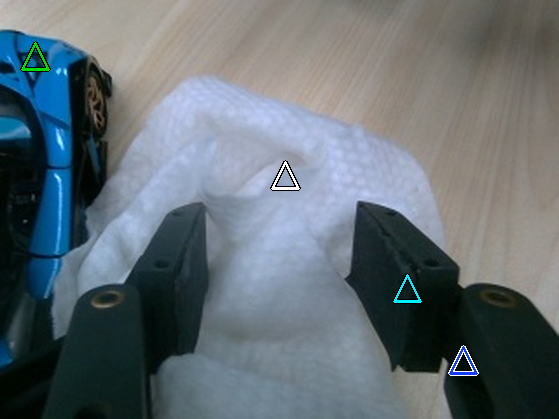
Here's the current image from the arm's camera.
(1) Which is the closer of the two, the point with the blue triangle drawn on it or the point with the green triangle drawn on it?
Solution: Pretty sure it's the point with the blue triangle drawn on it.
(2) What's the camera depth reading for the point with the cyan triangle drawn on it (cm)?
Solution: It's 7 cm away.
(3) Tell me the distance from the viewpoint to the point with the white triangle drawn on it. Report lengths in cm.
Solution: Roughly 11 cm from the viewpoint.
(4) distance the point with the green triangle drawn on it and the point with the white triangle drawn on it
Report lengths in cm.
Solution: About 9 cm apart.
